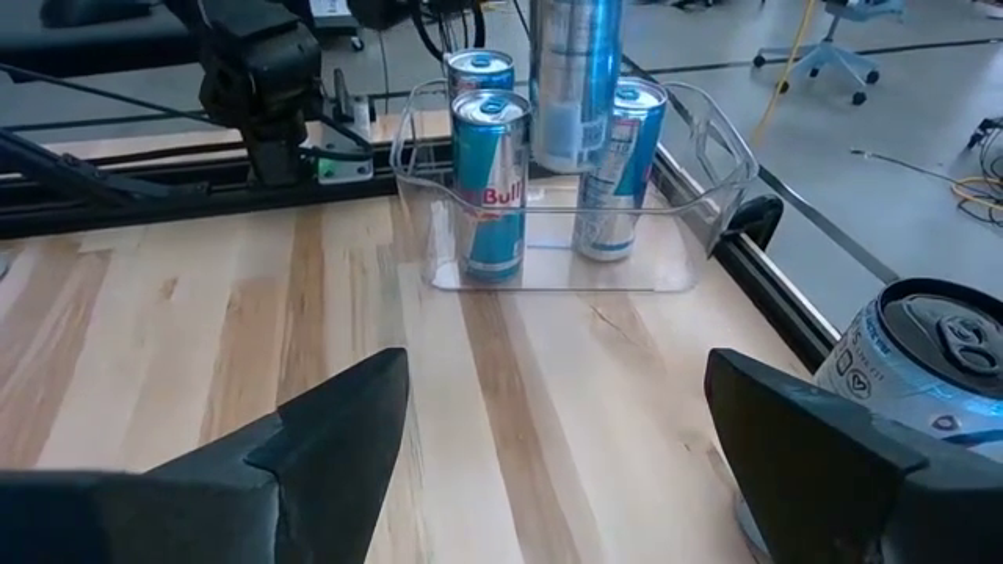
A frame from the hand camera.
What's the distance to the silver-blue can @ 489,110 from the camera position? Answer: 33.2 centimeters.
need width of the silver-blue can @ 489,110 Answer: 4.9 centimeters.
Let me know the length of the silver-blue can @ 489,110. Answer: 14.0 centimeters.
